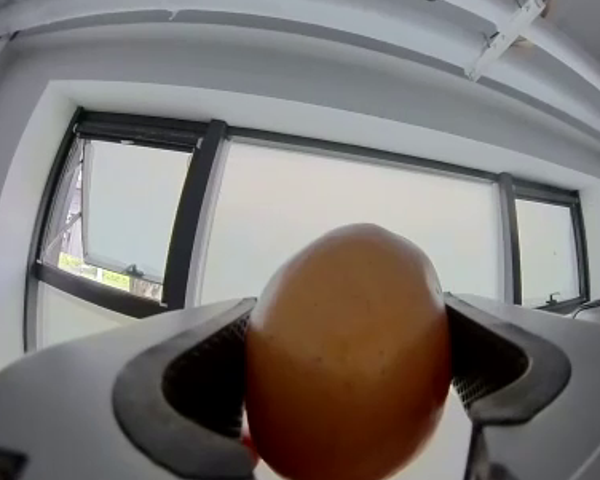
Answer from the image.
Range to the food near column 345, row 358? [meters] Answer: 0.07 m
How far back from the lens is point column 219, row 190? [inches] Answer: 43 in
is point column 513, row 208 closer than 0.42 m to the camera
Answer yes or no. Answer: no
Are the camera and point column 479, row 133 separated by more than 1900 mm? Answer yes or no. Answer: no
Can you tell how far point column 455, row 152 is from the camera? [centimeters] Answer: 95 cm
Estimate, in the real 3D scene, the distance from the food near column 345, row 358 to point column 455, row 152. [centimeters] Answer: 123 cm
